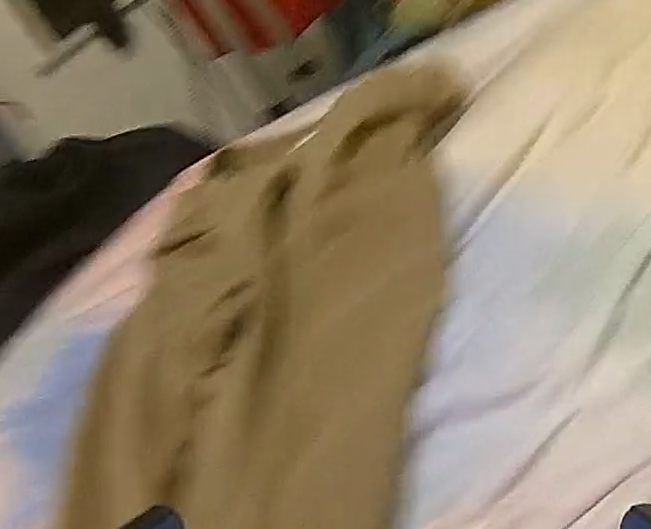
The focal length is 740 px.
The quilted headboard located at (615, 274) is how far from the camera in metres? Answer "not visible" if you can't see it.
not visible
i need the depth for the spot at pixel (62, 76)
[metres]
1.898 m from the camera.
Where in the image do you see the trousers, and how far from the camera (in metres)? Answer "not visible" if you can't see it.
(271, 358), 0.417 m
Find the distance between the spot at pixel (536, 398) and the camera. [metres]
About 0.298 m from the camera.
